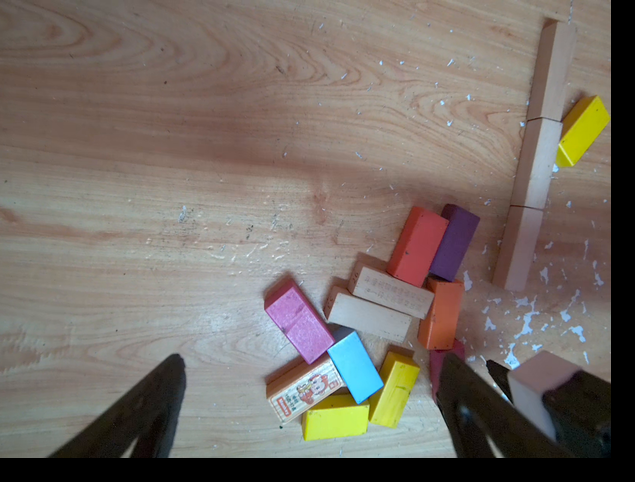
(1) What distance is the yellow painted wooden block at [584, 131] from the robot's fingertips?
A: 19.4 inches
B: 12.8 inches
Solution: B
